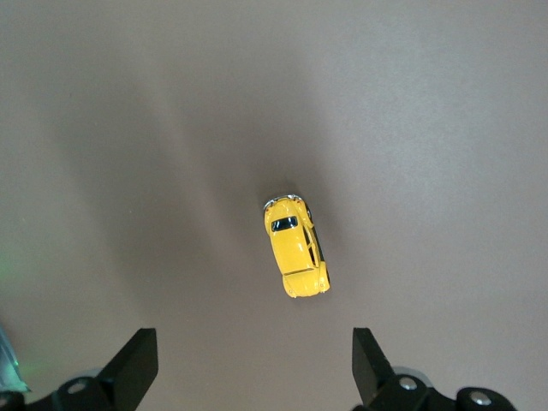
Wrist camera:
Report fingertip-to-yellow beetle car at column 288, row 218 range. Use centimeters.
roughly 16.3 centimeters
